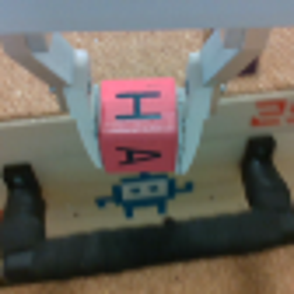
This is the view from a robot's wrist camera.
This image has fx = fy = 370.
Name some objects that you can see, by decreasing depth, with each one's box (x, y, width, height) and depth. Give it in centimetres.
black handle: [242, 136, 48, 74], 28.8 cm
black handle: [4, 210, 290, 74], 27.3 cm
black handle: [0, 164, 46, 92], 27.2 cm

